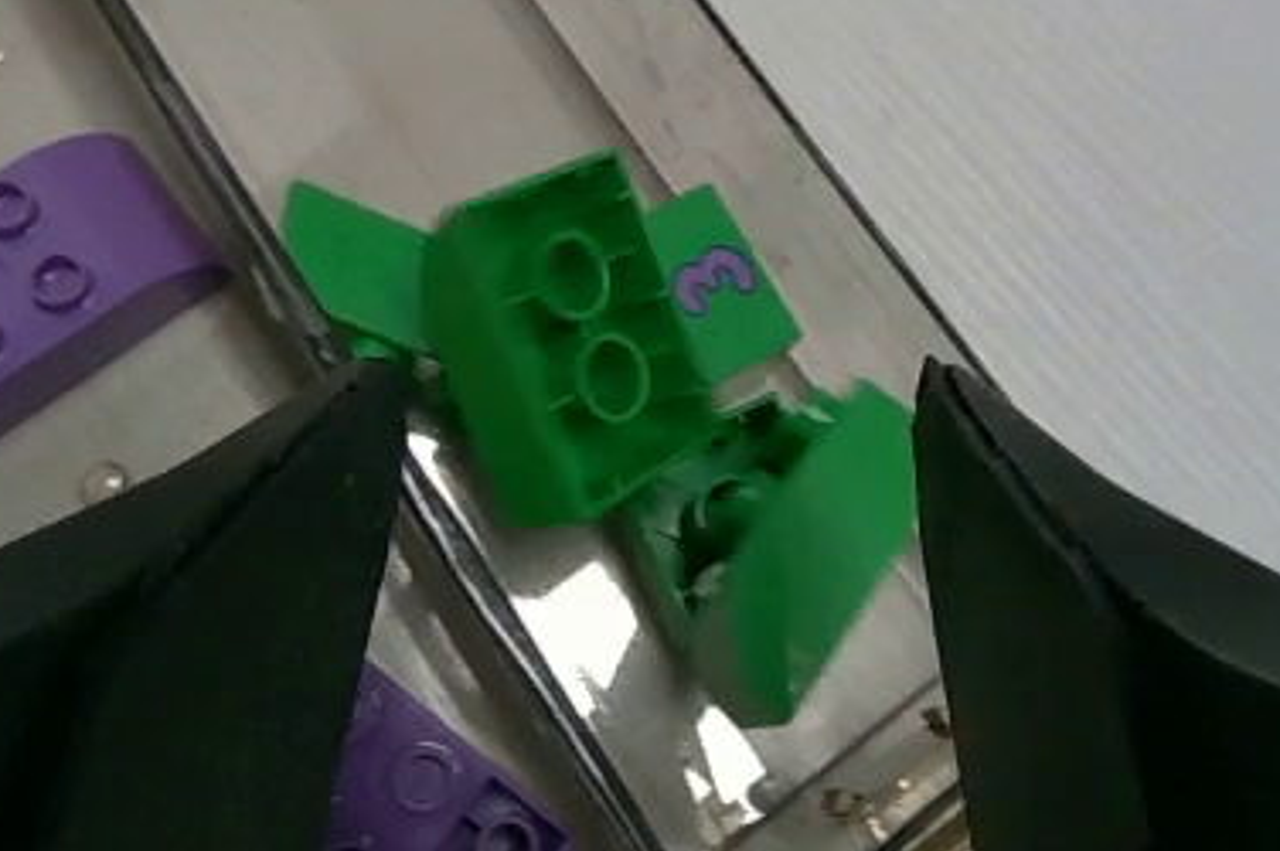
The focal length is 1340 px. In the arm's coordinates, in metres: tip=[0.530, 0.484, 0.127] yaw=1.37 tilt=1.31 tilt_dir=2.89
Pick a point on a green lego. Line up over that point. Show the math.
Green lego: pixel (549, 314)
Where the gripper would land: (604, 509)
Error right in the picture ≈ -0.010 m
Error up in the picture ≈ 0.029 m
Picture right, in the arm's axes = (cos(yaw), sin(yaw)) = (cos(1.37), sin(1.37)) = (0.199, 0.980)
Picture up, in the arm's axes = (-sin(yaw), cos(yaw)) = (-0.980, 0.199)
Move = error right · picture right + error up · picture up = -0.010 · (0.199, 0.980) + 0.029 · (-0.980, 0.199) = (-0.030, -0.004) m
New position = tip + move = (0.530, 0.484) + (-0.030, -0.004) = (0.500, 0.480) m
Length of the move = √((-0.030)² + (-0.004)²) = 0.030 m
Lined up to begin with (within 0.02 m)? 0.030 ≥ 0.02, so no
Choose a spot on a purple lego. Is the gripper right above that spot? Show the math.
Purple lego: pixel (25, 280)
Where the gripper would land: (604, 509)
Error right in the picture ≈ -0.093 m
Error up in the picture ≈ 0.036 m
Picture right, in the arm's axes = (cos(yaw), sin(yaw)) = (cos(1.37), sin(1.37)) = (0.199, 0.980)
Picture up, in the arm's axes = (-sin(yaw), cos(yaw)) = (-0.980, 0.199)
Move = error right · picture right + error up · picture up = -0.093 · (0.199, 0.980) + 0.036 · (-0.980, 0.199) = (-0.054, -0.084) m
New position = tip + move = (0.530, 0.484) + (-0.054, -0.084) = (0.476, 0.400) m
Length of the move = √((-0.054)² + (-0.084)²) = 0.100 m
Lined up (within 0.02 m)? 0.100 ≥ 0.02, so no
